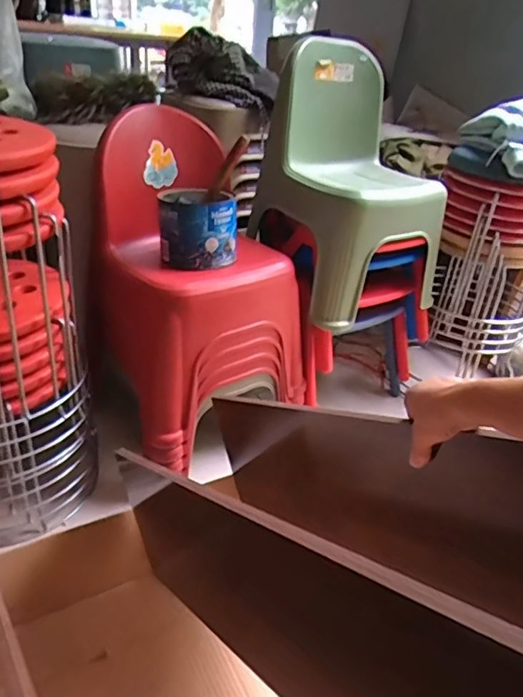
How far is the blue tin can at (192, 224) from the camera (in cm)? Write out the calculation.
Edge pixels: (197, 188), (197, 270)
Physical span ≈ 16.5 cm
Span in the image = 270 − 188 = 82 px
Focal length ≈ 540 px
Distance from the camera = focal length × physical span / span in the image = 540 × 16.5 / 82 = 108.7 cm
